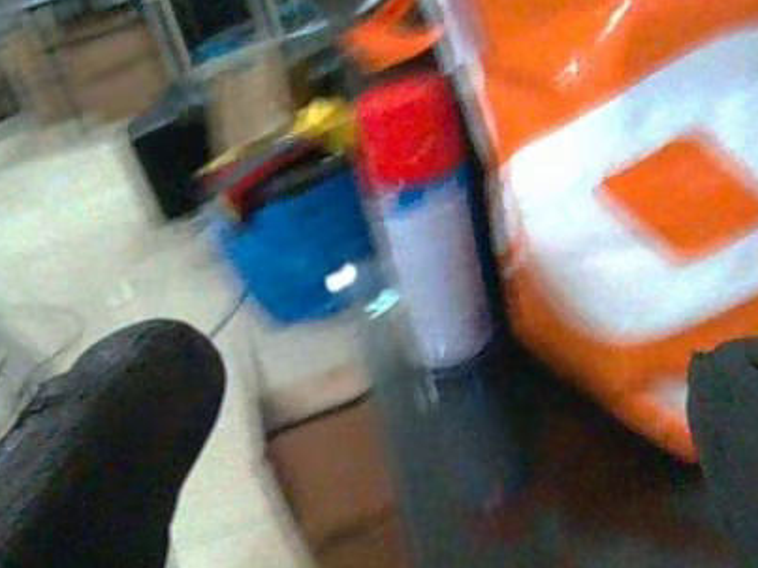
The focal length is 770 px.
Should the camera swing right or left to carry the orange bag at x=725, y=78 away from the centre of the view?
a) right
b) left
b)
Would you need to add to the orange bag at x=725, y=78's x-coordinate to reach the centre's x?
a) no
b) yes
a)
